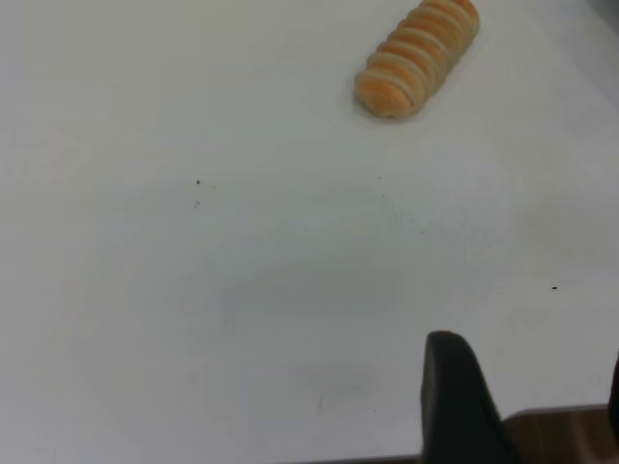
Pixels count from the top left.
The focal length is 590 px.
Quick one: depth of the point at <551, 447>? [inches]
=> 16.0 inches.
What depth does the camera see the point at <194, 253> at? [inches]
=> 18.8 inches.
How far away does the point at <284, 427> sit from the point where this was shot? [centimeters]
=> 41.6 centimeters.
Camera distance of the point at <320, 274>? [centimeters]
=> 46.8 centimeters.
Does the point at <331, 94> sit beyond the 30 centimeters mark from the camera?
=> Yep.
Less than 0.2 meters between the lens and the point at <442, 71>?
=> Nope.
